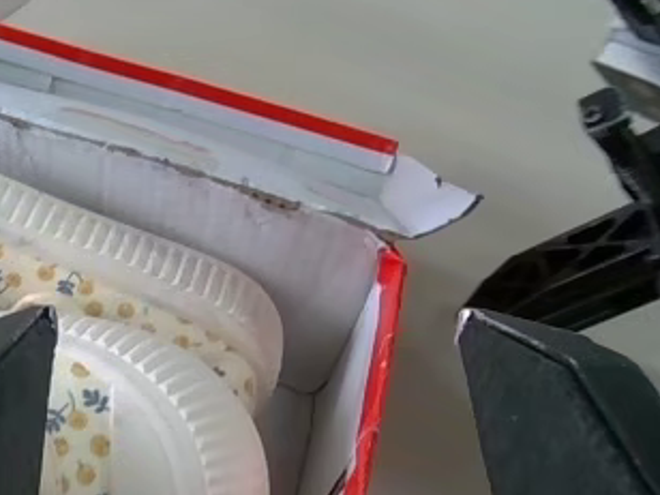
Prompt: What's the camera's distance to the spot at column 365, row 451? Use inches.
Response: about 7.2 inches

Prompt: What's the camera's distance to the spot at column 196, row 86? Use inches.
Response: about 10.3 inches

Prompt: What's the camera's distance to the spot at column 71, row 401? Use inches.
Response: about 6.1 inches

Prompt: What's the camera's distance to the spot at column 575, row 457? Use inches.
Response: about 3.1 inches

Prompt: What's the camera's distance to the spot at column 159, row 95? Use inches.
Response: about 10.2 inches

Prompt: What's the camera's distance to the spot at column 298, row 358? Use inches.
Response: about 9.7 inches

